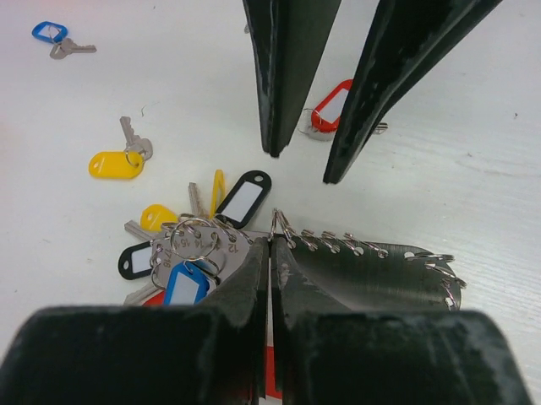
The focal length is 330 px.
Q: If the end effector travels 7 centimetres straight along where it's pointed, does it stop short of the yellow-tagged key @ (107, 164)? Answer in JSON.
A: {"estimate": true}
Q: does the gripper's pointing line pass within 5 centimetres of the yellow-tagged key @ (107, 164)
Answer in JSON.
A: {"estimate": false}
